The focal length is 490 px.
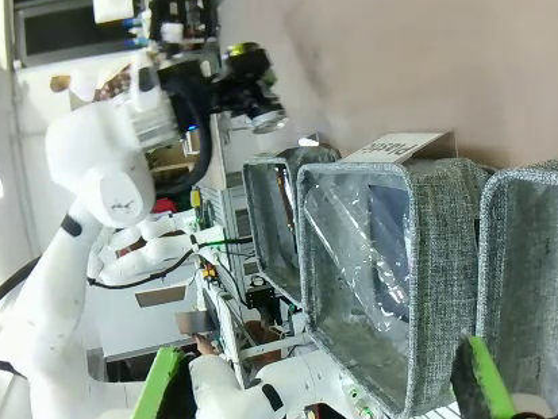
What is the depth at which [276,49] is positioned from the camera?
33.67 inches

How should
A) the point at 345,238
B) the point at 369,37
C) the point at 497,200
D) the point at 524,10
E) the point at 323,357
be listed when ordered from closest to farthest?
1. the point at 497,200
2. the point at 524,10
3. the point at 369,37
4. the point at 345,238
5. the point at 323,357

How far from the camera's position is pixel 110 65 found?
17.339 feet

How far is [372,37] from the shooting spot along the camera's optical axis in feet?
1.77

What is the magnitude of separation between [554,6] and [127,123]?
0.51 meters

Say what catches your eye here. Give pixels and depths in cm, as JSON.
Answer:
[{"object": "basket", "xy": [531, 241], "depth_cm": 31.0}]

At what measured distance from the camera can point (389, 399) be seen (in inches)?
16.67

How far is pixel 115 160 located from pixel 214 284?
1922 mm

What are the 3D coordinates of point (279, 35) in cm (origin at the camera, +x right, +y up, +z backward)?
(-0.3, 30.7, -83.1)

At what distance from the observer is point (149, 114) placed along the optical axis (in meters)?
0.61

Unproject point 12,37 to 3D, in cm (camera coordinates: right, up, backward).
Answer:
(-332.0, 213.5, -520.4)

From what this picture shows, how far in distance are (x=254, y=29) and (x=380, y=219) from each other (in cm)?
55.7

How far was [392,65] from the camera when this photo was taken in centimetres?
51.1

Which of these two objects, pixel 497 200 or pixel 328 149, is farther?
pixel 328 149

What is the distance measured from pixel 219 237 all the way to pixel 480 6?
1.96m

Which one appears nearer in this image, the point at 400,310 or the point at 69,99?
the point at 400,310

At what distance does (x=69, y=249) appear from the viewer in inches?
24.54

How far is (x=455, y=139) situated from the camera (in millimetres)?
433
